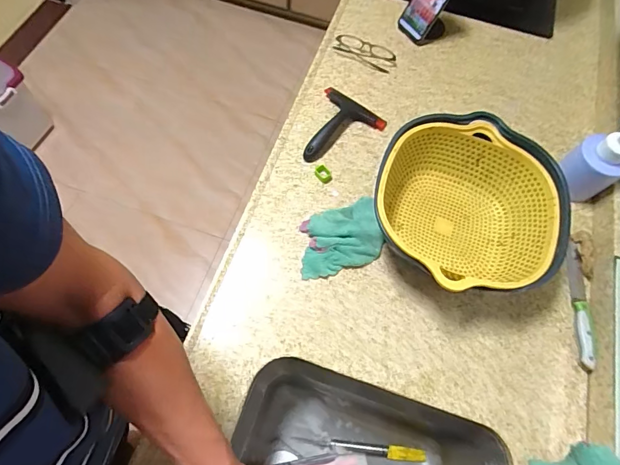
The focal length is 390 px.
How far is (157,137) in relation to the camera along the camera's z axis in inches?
65.03

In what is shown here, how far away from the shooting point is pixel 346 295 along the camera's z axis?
0.611 m

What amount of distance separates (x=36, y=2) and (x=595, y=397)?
2811mm

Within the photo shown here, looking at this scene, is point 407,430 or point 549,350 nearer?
point 549,350

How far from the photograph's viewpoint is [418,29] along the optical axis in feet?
2.663

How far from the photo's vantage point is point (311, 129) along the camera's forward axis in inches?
29.09

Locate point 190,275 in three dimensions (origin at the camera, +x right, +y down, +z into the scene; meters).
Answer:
(-0.415, 0.149, 1.339)

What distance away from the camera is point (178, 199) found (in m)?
1.522

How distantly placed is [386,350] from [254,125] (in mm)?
1308

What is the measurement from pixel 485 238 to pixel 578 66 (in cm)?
49.8

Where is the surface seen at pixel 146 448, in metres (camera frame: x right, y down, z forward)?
(-0.217, 0.285, 0.508)

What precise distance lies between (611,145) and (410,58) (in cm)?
40.6

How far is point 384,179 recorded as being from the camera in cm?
57.3

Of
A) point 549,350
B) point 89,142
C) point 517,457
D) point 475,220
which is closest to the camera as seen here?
point 517,457

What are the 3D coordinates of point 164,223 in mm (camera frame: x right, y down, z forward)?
(-549, -35, 1447)

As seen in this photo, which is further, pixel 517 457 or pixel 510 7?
pixel 510 7

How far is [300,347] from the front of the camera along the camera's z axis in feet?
1.877

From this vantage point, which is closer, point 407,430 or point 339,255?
point 339,255

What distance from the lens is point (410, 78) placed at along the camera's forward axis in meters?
0.803

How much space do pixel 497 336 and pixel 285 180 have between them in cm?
42.9

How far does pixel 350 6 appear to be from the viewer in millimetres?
871

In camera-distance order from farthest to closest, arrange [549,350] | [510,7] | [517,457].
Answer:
1. [510,7]
2. [549,350]
3. [517,457]

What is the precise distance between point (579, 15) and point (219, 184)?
1.227 metres
